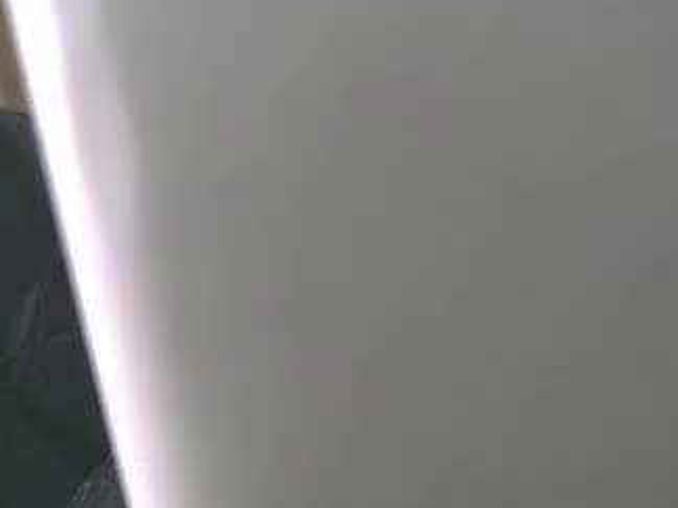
(1) Depth of the spot at (229, 205) from the viewer (cm)? Answer in JSON.
Solution: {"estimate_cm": 5.1}
(2) Please tell me the depth of the spot at (633, 289) as seen from the camera. (Unit: cm) Answer in JSON.
Solution: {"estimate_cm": 5.1}
(3) How far is the spot at (561, 159) from me, looking through this camera (cm)? Answer in JSON.
Solution: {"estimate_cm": 4.8}
(4) What's the depth of the spot at (676, 70) in this frame (cm)? Answer in JSON.
Solution: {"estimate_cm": 4.5}
